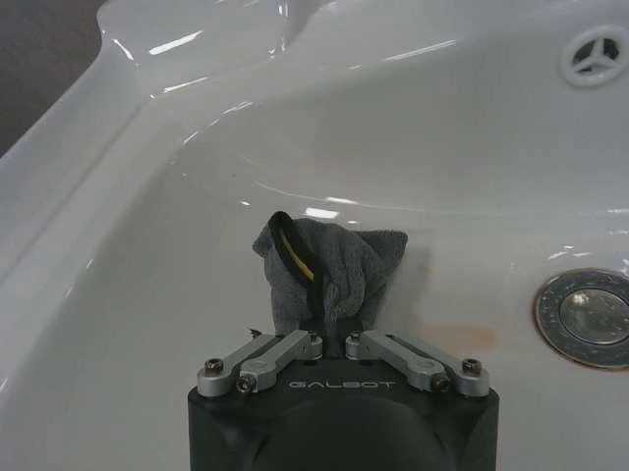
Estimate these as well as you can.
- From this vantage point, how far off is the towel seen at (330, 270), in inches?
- 8.2 in
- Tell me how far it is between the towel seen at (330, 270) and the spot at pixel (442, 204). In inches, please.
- 4.3 in
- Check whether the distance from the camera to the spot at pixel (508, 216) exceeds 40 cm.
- no
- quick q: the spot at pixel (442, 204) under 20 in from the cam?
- yes
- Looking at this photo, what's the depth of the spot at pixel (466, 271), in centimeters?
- 26.5 cm
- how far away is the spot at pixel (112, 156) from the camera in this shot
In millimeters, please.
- 310 mm
